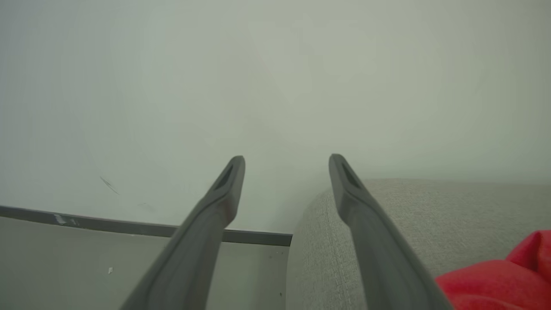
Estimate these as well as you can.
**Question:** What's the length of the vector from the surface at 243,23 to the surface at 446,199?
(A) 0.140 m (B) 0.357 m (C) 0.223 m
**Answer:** B

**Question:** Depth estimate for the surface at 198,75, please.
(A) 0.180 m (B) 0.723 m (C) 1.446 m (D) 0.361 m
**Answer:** D

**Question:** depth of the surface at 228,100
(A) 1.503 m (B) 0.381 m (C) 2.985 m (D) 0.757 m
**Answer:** B

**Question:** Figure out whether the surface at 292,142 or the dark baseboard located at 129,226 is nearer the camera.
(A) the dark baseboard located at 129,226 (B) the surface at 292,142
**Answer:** B

